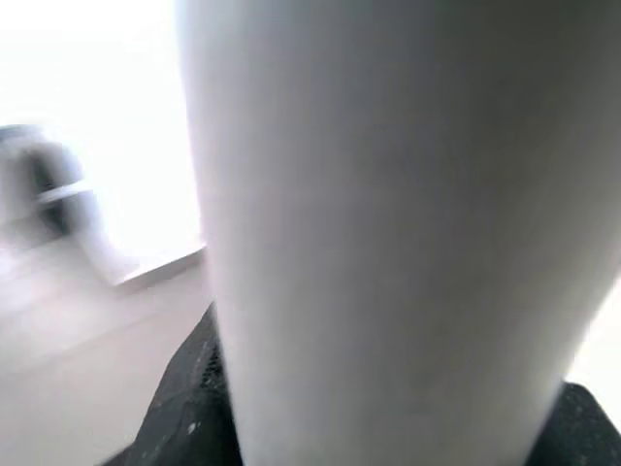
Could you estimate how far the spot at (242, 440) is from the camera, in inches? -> approximately 2.6 inches
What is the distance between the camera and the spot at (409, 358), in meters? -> approximately 0.054 meters
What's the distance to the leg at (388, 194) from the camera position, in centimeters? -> approximately 4.5 centimeters
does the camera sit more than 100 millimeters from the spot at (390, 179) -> no
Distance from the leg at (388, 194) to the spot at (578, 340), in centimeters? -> approximately 4.3 centimeters
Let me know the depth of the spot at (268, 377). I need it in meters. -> approximately 0.061 meters
